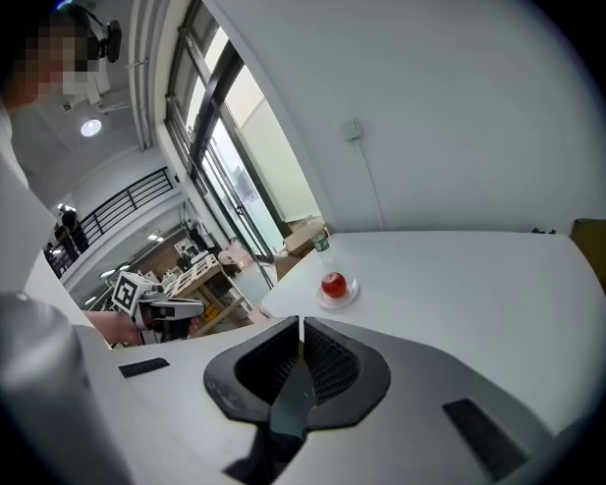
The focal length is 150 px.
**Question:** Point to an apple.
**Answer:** (333, 284)

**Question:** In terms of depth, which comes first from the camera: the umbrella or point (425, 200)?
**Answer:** The camera can't see the umbrella from here.

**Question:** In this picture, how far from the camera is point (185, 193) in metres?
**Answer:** The camera is 2.914 m from point (185, 193).

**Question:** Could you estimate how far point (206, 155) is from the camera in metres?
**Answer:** I'd estimate 1.908 m.

